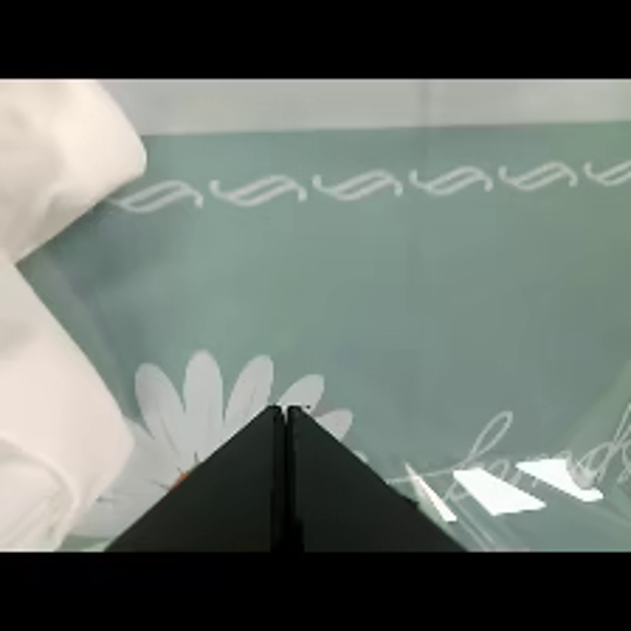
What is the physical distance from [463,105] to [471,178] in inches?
1.01

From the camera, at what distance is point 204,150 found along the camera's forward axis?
21.7 centimetres

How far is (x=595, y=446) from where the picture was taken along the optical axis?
0.960 ft

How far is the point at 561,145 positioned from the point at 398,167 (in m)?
0.065

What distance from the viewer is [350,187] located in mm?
233

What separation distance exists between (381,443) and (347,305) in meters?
0.059

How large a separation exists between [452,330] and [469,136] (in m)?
0.072

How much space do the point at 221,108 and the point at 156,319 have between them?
0.072 meters

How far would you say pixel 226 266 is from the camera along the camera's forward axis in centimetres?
22.9

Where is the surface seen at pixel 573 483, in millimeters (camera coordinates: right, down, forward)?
(122, 68, 295)

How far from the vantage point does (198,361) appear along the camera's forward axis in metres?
0.236

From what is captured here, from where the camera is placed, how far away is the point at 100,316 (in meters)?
0.223

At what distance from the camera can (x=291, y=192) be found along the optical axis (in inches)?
8.98

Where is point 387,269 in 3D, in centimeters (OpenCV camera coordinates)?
(3.4, -2.1, 24.5)

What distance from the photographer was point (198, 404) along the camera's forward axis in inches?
9.46

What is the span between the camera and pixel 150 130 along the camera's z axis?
212 mm

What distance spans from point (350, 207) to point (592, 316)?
0.115 meters

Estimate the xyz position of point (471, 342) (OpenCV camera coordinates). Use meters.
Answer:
(0.069, 0.006, 0.262)
